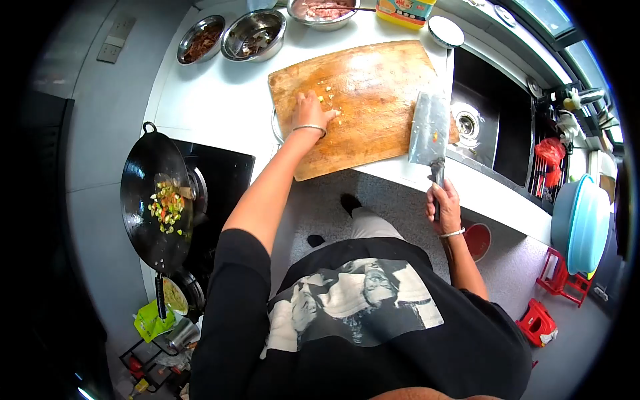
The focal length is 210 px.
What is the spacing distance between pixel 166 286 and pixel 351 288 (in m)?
0.683

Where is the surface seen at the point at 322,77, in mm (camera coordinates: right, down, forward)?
(9, -329, 435)

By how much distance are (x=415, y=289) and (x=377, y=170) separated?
322 millimetres

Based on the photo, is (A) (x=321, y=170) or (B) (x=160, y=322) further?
(B) (x=160, y=322)

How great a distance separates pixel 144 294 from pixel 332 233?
1208mm

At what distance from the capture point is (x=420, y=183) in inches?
18.18

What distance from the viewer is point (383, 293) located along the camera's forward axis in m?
0.211

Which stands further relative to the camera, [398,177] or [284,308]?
[398,177]

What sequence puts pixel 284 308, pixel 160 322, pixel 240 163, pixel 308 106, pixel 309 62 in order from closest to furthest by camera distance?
pixel 284 308 → pixel 308 106 → pixel 309 62 → pixel 240 163 → pixel 160 322

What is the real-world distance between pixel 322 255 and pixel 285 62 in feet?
1.715

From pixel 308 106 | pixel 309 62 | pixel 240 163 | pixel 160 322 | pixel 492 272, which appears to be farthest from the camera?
pixel 492 272

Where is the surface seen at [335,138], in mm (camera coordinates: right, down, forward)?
(38, -165, 461)

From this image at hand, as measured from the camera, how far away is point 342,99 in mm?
437

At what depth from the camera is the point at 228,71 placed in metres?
0.486

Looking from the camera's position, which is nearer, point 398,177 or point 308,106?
point 308,106

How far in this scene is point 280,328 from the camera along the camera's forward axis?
0.195 m

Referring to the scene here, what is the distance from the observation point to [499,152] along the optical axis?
57.1 cm

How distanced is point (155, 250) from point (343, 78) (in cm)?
72.0

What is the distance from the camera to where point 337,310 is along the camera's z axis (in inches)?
8.93

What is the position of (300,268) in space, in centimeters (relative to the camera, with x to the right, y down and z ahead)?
(-3.6, 11.2, 37.1)

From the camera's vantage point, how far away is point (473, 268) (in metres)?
0.315

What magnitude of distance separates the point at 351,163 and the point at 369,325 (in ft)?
1.205

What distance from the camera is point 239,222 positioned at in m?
0.280
